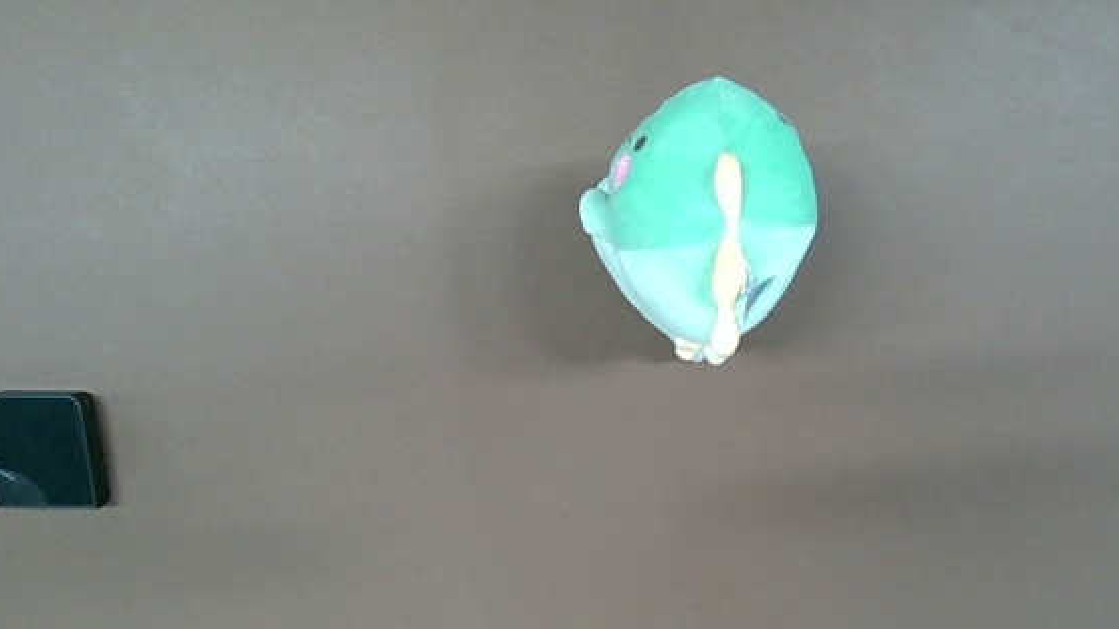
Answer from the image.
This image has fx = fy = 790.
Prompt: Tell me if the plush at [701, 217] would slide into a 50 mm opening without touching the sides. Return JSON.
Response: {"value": false}

